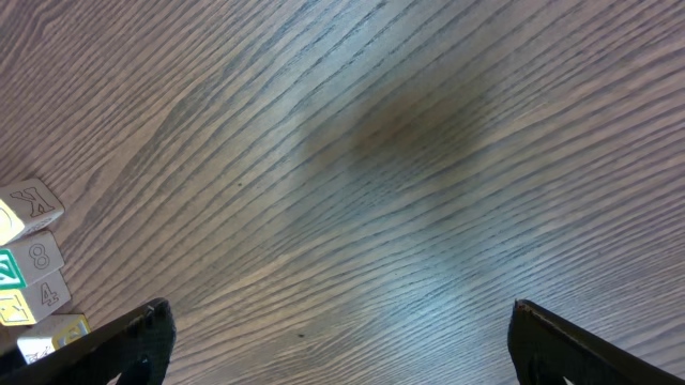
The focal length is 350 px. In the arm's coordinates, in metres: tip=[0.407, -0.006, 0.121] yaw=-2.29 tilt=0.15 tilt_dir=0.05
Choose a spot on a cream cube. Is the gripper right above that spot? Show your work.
Cream cube: at (32, 256)
Going straight down, the gripper lands at: (361, 181)
Gap right in the picture: about -0.233 m
Gap up in the picture: about -0.059 m
Picture right, in the arm's axes = (cos(yaw), sin(yaw)) = (cos(-2.29), sin(-2.29)) = (-0.659, -0.752)
Picture up, in the arm's axes = (-sin(yaw), cos(yaw)) = (0.752, -0.659)
Move = gap right * picture right + gap up * picture up = -0.233 * (-0.659, -0.752) + (-0.059) * (0.752, -0.659) = (0.109, 0.214) m
Target = tip + move = (0.407, -0.006) + (0.109, 0.214) = (0.516, 0.208) m
Distance to move = sqrt(0.109^2 + 0.214^2) = 0.240 m
Lined up (within 0.02 m)? 0.240 >= 0.02, so no
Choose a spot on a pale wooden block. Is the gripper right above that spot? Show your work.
Pale wooden block: at (32, 303)
Going straight down, the gripper lands at: (361, 181)
Gap right in the picture: about -0.234 m
Gap up in the picture: about -0.093 m
Picture right, in the arm's axes = (cos(yaw), sin(yaw)) = (cos(-2.29), sin(-2.29)) = (-0.659, -0.752)
Picture up, in the arm's axes = (-sin(yaw), cos(yaw)) = (0.752, -0.659)
Move = gap right * picture right + gap up * picture up = -0.234 * (-0.659, -0.752) + (-0.093) * (0.752, -0.659) = (0.084, 0.237) m
Target = tip + move = (0.407, -0.006) + (0.084, 0.237) = (0.491, 0.231) m
Distance to move = sqrt(0.084^2 + 0.237^2) = 0.251 m
Lined up (within 0.02 m)? 0.251 >= 0.02, so no
